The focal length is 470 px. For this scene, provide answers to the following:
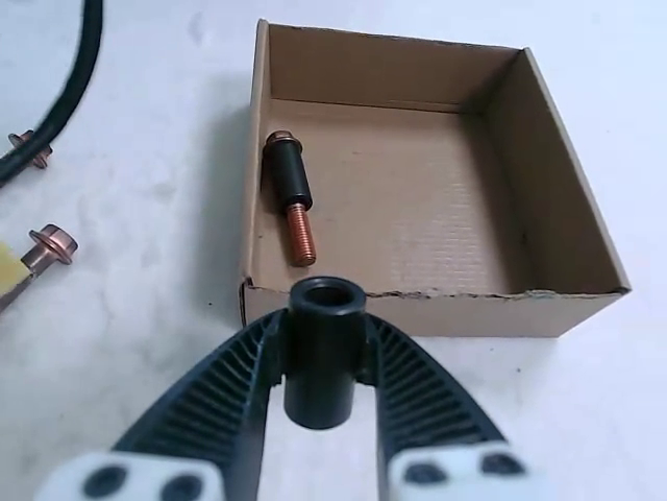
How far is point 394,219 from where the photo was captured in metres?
0.26

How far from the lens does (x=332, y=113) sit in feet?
0.99

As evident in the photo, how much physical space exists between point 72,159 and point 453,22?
0.31 metres

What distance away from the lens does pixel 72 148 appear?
10.28 inches

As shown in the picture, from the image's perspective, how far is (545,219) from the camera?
0.822 feet

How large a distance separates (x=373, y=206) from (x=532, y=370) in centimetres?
11.7

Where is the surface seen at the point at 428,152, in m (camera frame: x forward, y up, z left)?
(0.296, 0.062, -0.054)

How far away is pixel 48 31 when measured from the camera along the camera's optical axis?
0.32 m

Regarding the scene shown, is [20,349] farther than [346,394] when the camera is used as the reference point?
Yes

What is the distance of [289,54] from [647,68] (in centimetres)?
31.0

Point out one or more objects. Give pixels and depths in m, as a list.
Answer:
- black cylindrical sleeve (325, 356): 0.124 m

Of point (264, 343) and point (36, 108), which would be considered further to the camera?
point (36, 108)

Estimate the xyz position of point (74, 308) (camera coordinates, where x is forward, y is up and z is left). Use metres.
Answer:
(0.209, -0.025, 0.119)

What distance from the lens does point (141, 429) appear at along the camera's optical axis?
3.32 inches

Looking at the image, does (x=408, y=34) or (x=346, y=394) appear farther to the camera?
(x=408, y=34)

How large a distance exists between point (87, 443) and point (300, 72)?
21.9cm

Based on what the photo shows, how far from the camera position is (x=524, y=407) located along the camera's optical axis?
214 mm

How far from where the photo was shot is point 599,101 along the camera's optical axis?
13.85 inches
